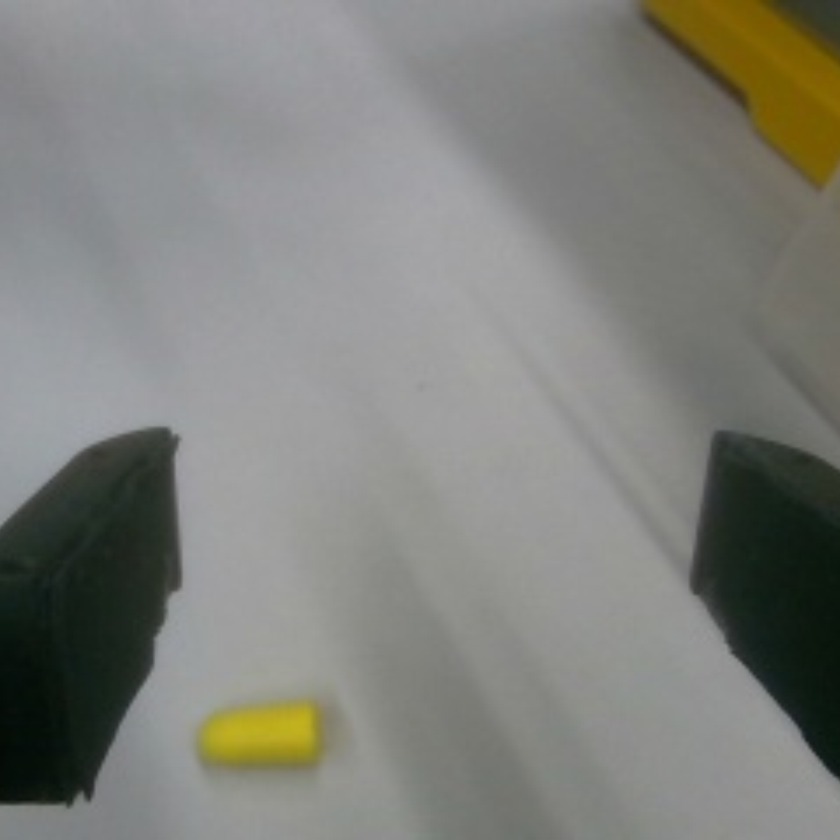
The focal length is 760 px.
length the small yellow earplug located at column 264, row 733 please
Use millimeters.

about 25mm

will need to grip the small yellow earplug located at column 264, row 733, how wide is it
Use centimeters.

about 1cm

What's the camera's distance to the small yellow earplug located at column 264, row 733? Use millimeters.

about 152mm

